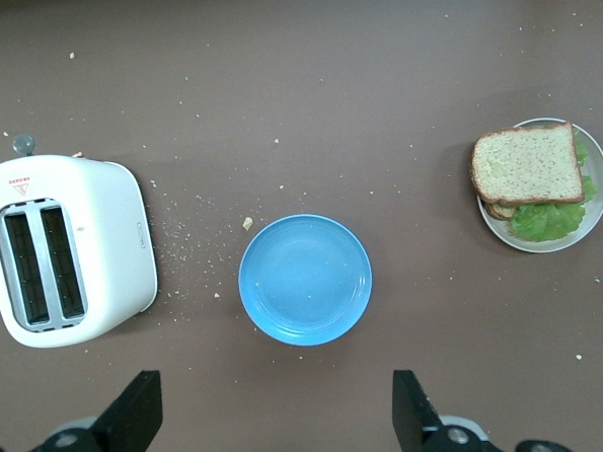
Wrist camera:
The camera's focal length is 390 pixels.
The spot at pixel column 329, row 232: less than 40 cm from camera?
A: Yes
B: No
B
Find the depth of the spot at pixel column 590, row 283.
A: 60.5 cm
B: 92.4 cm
A
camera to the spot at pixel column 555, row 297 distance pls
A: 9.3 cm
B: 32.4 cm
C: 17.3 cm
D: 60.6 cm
D
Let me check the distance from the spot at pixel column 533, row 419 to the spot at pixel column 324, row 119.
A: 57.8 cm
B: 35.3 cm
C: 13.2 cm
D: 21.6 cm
A
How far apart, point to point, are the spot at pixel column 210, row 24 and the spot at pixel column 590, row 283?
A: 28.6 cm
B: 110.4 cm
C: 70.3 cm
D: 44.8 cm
C
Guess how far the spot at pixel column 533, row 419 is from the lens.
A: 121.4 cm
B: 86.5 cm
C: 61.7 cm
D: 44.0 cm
C
